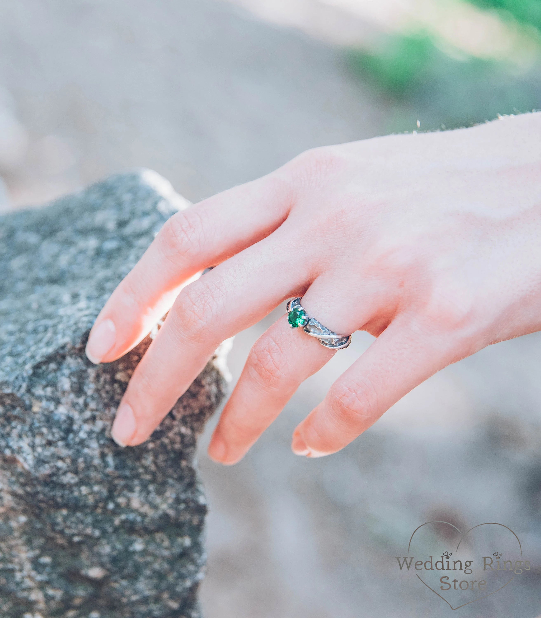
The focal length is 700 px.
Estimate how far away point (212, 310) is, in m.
0.186
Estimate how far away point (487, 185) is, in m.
0.199
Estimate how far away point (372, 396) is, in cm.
18.7
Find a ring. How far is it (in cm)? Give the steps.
Pixel: (315, 327)
Opposite edges: (287, 308), (345, 347)
Apparent size = sqrt((345 - 287)^2 + (347 - 308)^2) = 70 px
Real size: about 1.9 cm
Distance = focal length * real size / apparent size = 700 * 1.9 / 70 = 19.0 cm
